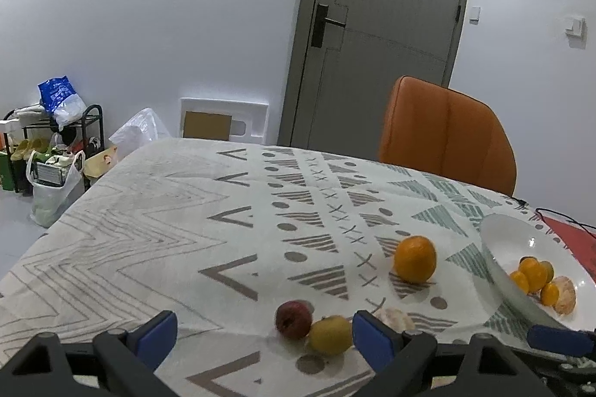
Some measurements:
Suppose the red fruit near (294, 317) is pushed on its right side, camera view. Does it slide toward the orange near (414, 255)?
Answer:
No.
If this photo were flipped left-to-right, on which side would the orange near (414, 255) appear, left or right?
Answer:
Left.
